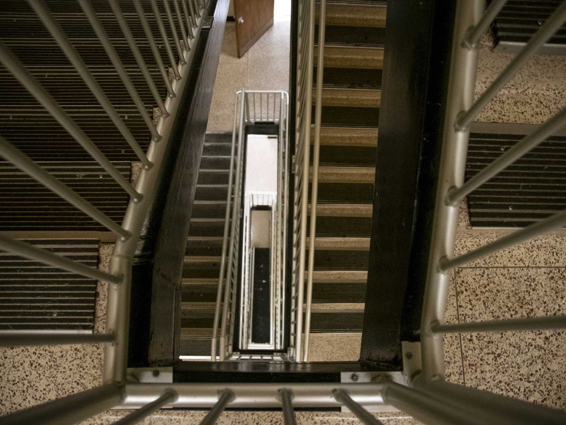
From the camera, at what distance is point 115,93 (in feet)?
6.11

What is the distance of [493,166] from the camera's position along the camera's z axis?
2.26 feet

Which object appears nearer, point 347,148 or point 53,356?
point 53,356

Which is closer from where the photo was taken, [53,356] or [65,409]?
[65,409]

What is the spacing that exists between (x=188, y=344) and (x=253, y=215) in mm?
4088

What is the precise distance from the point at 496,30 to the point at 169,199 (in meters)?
1.67

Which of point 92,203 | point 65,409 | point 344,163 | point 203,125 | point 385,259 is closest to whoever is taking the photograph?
point 65,409

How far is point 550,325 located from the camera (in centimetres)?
55

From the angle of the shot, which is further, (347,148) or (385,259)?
(347,148)

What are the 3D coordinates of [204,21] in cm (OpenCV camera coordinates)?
(-48, -116, 219)

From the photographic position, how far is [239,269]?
538cm

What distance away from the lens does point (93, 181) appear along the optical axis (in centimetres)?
151

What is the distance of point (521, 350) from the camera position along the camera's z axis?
4.00 feet

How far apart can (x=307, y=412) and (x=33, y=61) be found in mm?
2187

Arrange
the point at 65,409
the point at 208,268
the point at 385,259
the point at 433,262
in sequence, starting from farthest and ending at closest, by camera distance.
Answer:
the point at 208,268
the point at 385,259
the point at 433,262
the point at 65,409

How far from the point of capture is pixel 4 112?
1725 mm

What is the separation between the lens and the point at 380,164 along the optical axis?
118 centimetres

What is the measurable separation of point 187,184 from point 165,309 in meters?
0.65

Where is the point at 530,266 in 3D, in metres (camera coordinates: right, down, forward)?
(0.94, 0.20, 1.35)

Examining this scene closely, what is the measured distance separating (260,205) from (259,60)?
293cm

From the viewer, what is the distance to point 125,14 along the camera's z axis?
7.33ft

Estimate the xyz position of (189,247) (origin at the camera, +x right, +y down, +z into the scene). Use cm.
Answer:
(-133, 50, 513)

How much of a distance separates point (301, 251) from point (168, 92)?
1096 millimetres
